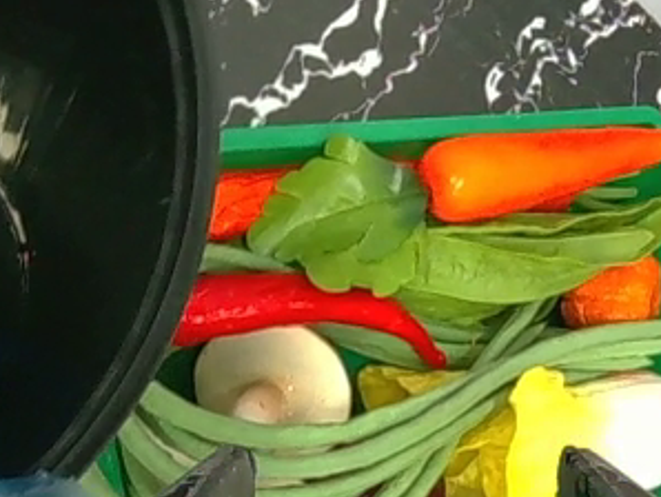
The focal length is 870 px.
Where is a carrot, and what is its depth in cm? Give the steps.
Pixel: (482, 178)
Endpoints: (547, 131), (555, 202)
Size in the image = sqrt((555 - 547)^2 + (202 - 131)^2) = 71 px
Real size: about 4.0 cm
Distance = focal length * real size / size in the image = 870 * 4.0 / 71 = 49.0 cm
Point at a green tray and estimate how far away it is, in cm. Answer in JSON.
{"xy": [249, 147], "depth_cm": 41.5}
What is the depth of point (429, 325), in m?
0.474
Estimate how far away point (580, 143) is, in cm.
49.4
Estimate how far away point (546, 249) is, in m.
0.486
